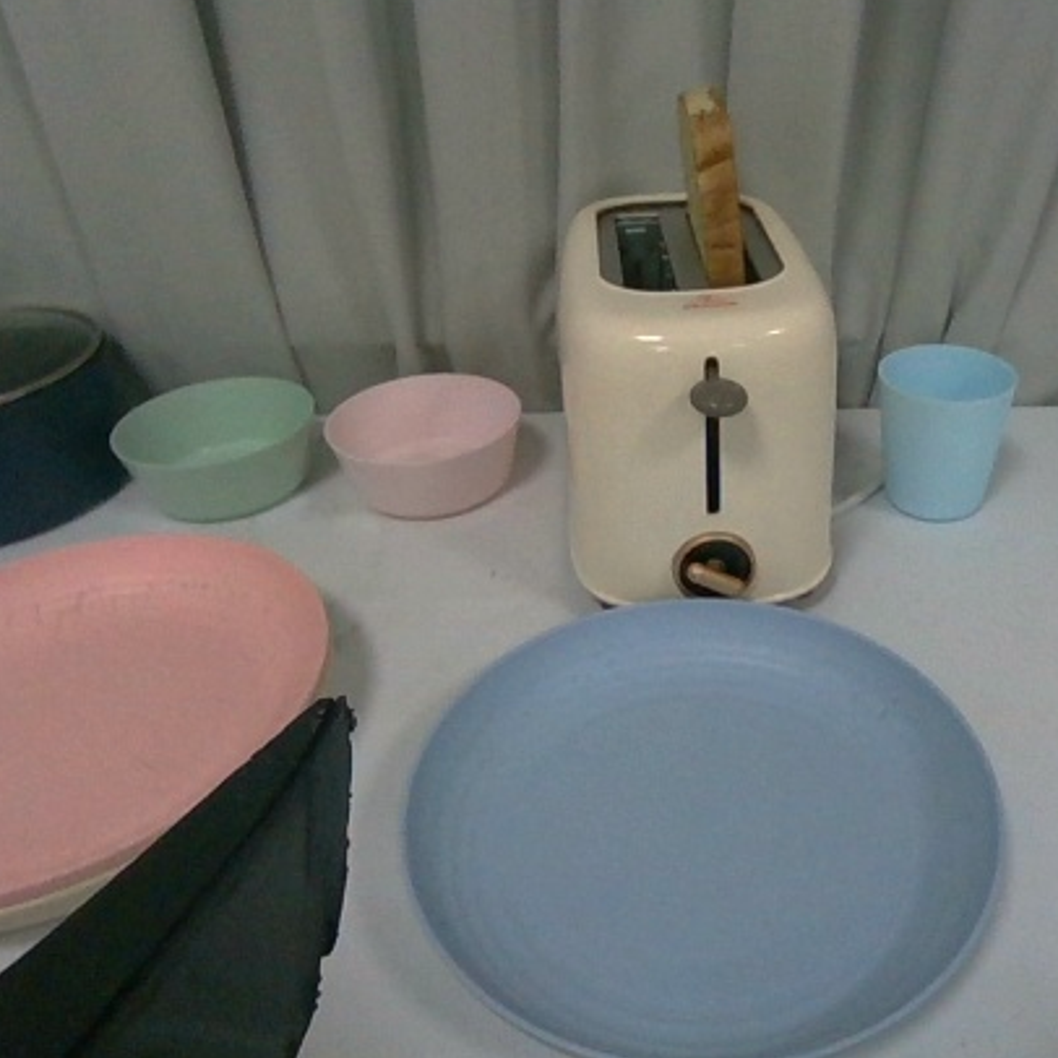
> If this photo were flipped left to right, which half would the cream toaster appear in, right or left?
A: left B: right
A
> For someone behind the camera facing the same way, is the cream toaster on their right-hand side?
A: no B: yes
B
